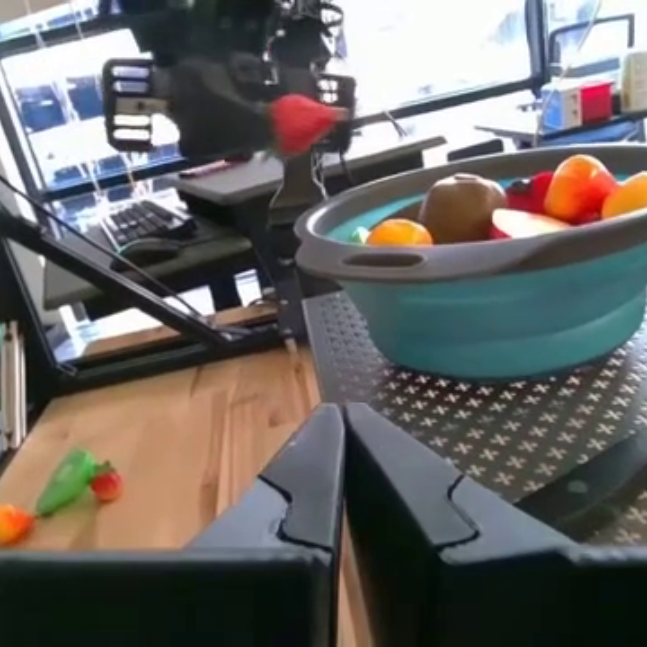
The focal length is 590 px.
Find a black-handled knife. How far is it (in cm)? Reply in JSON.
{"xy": [583, 500], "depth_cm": 18.0}
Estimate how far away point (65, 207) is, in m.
3.419
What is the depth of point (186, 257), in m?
0.987
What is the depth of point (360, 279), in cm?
21.7
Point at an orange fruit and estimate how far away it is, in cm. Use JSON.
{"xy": [396, 232], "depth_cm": 24.3}
